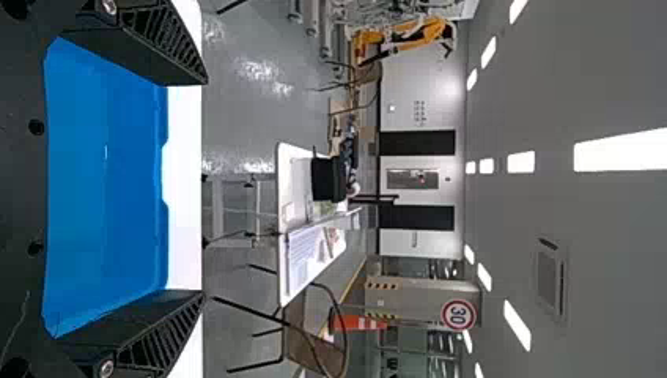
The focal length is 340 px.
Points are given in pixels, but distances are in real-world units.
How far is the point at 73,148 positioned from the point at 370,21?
17.488 feet

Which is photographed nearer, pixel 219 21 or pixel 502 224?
pixel 219 21

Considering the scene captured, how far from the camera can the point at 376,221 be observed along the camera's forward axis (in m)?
9.42

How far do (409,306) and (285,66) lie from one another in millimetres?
6567

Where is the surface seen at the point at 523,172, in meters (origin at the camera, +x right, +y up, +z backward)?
(2.759, 0.224, -4.940)

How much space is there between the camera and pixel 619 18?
8.781 feet

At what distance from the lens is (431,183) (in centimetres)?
893.9

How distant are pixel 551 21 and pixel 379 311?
6.58m

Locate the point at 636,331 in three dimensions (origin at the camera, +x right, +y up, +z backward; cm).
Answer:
(217.9, -103.7, -243.4)

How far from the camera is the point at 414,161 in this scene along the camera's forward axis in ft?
29.30

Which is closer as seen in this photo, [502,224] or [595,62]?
[595,62]

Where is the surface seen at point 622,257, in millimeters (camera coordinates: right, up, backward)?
(2224, -539, -2601)

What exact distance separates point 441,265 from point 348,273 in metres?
3.60

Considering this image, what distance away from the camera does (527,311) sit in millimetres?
4665

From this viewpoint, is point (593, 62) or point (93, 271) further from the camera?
point (593, 62)

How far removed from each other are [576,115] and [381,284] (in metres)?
5.91

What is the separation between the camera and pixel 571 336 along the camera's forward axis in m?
3.39

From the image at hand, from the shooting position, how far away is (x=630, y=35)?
254.2 cm

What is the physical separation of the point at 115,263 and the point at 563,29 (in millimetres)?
4587

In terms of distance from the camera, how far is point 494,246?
21.280 feet

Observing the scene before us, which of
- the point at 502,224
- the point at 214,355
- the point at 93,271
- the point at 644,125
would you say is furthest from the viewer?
the point at 502,224

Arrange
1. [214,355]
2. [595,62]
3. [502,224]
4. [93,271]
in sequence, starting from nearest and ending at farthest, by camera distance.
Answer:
[93,271] → [214,355] → [595,62] → [502,224]

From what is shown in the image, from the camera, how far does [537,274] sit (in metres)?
4.25
